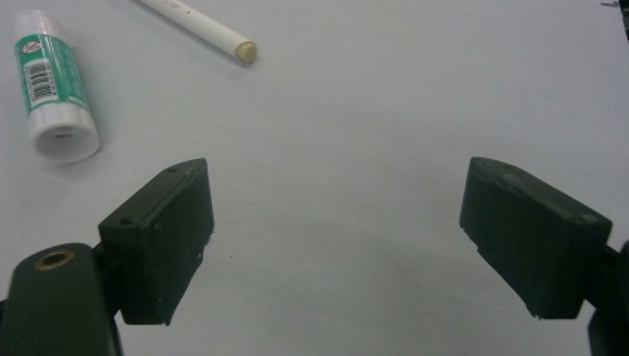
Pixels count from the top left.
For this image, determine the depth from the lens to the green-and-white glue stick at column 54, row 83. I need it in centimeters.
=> About 15.1 centimeters.
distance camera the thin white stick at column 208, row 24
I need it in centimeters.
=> The camera is 18.8 centimeters from the thin white stick at column 208, row 24.
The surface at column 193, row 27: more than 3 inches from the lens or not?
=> yes
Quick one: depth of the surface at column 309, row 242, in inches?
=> The surface at column 309, row 242 sits about 5.3 inches away.
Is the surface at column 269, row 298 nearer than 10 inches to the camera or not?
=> yes
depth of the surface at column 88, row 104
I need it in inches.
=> Looks like 6.4 inches.
